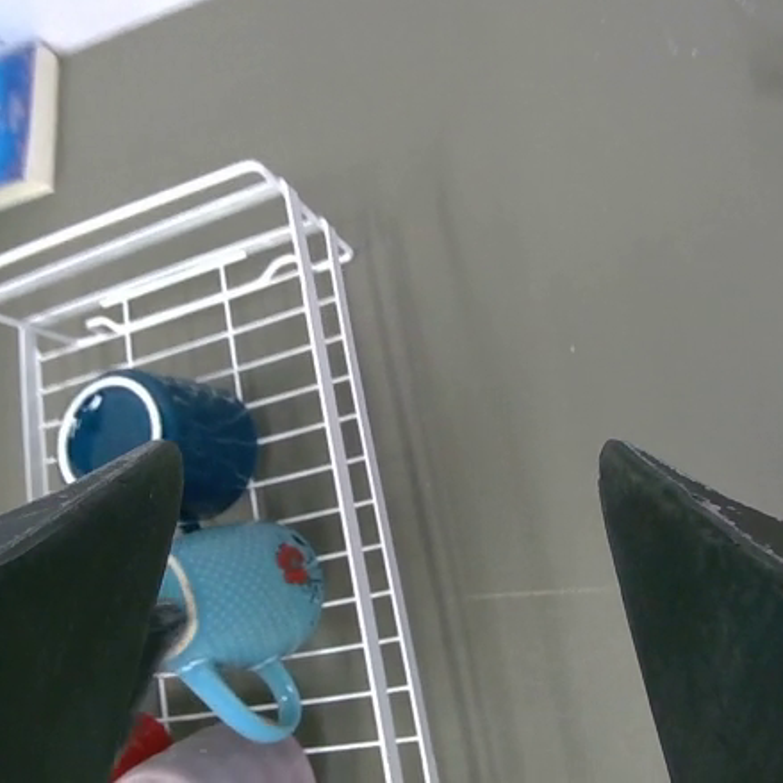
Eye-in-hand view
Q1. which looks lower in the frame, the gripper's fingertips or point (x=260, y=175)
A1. the gripper's fingertips

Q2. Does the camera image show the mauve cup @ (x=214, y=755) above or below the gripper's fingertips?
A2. below

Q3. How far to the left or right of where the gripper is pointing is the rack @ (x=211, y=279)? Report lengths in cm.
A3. left by 14.6 cm

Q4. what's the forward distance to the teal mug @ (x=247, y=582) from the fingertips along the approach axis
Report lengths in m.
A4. 0.061 m

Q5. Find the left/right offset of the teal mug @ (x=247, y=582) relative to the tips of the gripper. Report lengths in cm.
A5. left by 7.7 cm

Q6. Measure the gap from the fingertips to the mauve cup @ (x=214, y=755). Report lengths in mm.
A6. 293 mm

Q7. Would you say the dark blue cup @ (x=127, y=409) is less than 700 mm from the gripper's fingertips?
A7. yes

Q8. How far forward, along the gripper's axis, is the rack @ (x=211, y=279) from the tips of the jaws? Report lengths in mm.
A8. 315 mm

